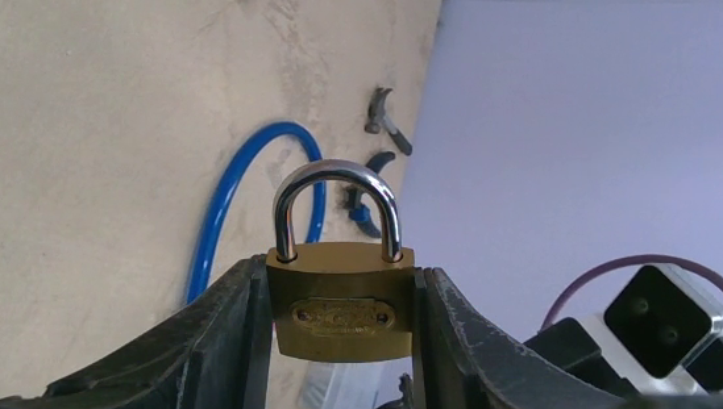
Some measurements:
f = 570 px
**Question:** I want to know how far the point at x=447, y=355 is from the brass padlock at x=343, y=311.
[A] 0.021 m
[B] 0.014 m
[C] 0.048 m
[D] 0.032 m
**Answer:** C

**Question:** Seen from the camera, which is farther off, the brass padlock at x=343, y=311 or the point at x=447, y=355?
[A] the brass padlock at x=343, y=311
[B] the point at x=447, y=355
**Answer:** A

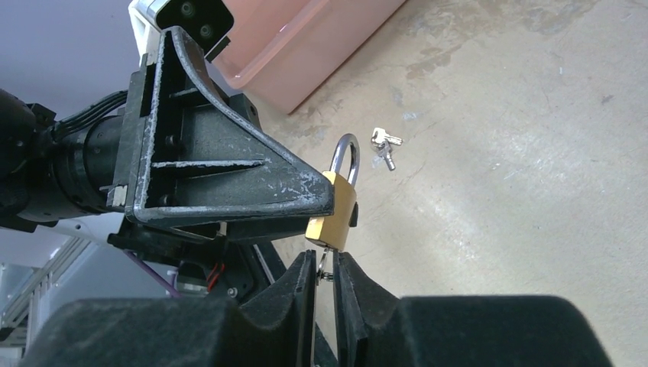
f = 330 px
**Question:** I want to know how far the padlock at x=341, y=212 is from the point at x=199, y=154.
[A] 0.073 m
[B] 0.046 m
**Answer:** A

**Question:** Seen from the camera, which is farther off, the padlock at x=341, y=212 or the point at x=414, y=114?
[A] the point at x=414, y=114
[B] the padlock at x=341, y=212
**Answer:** A

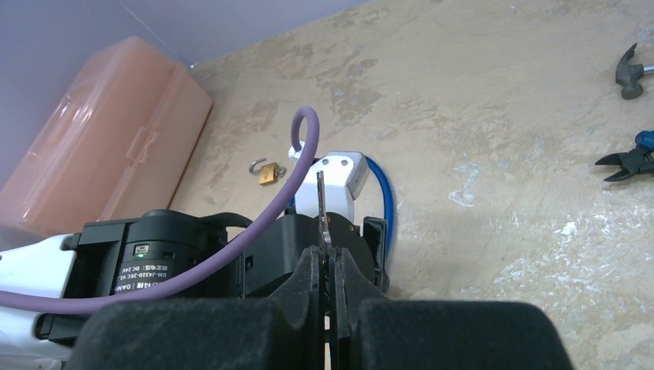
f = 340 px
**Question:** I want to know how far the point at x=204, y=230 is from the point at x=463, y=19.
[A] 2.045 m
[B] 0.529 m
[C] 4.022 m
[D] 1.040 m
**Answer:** B

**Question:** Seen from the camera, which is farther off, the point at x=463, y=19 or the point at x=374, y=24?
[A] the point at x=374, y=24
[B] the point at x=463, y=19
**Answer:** A

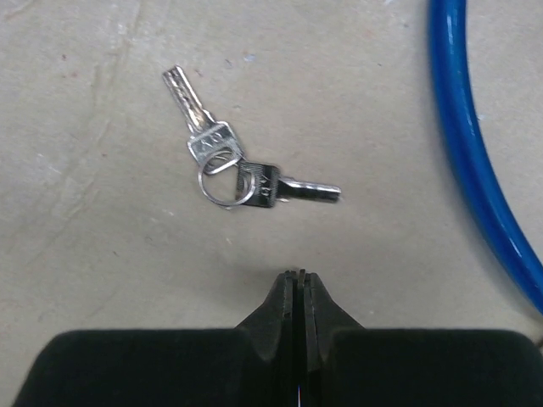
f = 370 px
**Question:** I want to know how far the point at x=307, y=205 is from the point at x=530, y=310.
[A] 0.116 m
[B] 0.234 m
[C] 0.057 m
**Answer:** A

